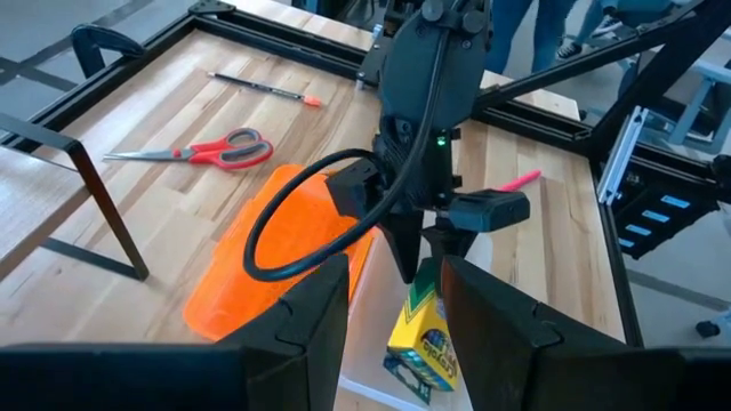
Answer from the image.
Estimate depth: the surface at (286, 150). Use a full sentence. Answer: Along the camera's viewing axis, the surface at (286, 150) is 513 mm out.
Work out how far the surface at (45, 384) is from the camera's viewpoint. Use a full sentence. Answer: Along the camera's viewing axis, the surface at (45, 384) is 35 mm out.
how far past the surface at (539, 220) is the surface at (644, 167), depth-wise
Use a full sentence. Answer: Depth-wise, the surface at (644, 167) exceeds the surface at (539, 220) by 113 mm.
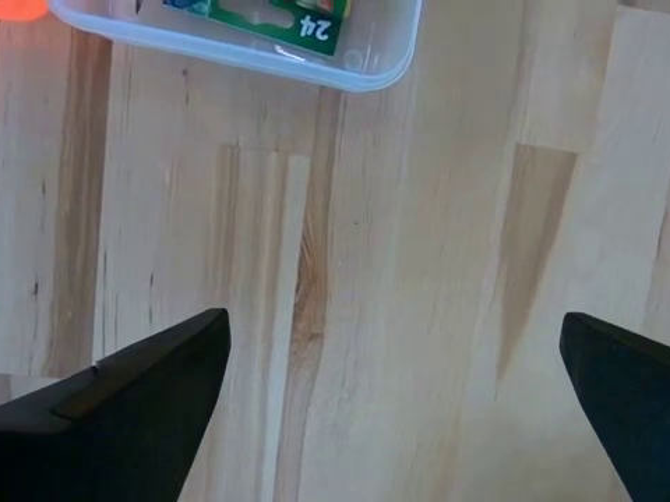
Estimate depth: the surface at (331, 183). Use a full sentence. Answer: Along the camera's viewing axis, the surface at (331, 183) is 206 mm out.
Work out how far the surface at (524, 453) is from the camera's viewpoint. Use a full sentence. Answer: Along the camera's viewing axis, the surface at (524, 453) is 226 mm out.
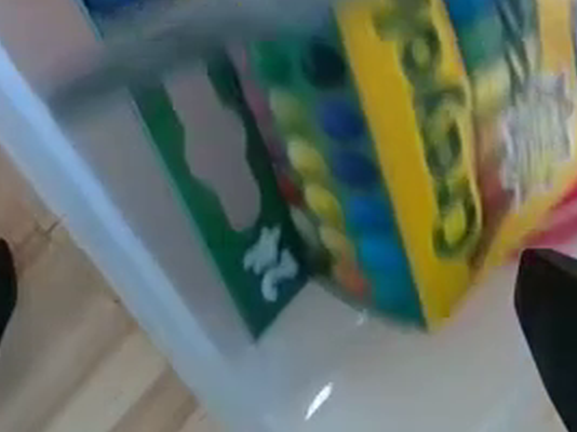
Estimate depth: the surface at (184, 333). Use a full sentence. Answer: Along the camera's viewing axis, the surface at (184, 333) is 125 mm out.
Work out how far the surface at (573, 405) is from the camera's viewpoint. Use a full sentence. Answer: Along the camera's viewing axis, the surface at (573, 405) is 100 mm out.
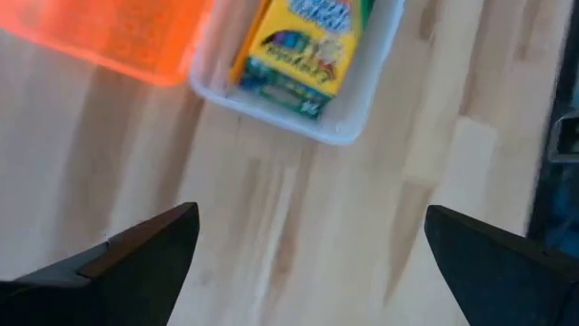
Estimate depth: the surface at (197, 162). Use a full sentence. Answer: Along the camera's viewing axis, the surface at (197, 162) is 249 mm out.
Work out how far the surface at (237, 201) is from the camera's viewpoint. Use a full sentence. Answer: Along the camera's viewing axis, the surface at (237, 201) is 252 mm out.
